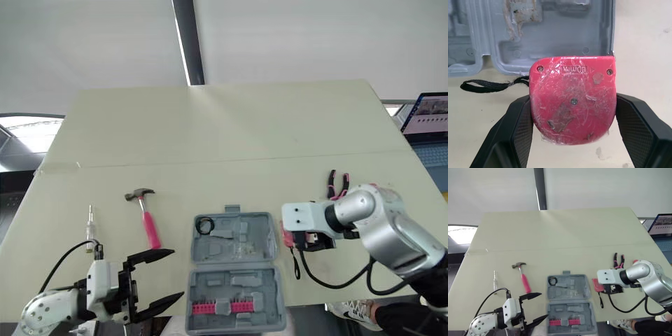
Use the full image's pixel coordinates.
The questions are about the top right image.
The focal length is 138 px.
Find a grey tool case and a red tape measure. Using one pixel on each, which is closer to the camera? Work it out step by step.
Grey tool case: pixel (489, 45), depth ≈ 12.8 cm
Red tape measure: pixel (572, 94), depth ≈ 8.7 cm
Depths: 8.7 < 12.8
Closer to the camera: red tape measure
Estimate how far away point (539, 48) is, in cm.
14.4
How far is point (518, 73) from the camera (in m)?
0.13
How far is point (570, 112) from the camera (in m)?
0.09
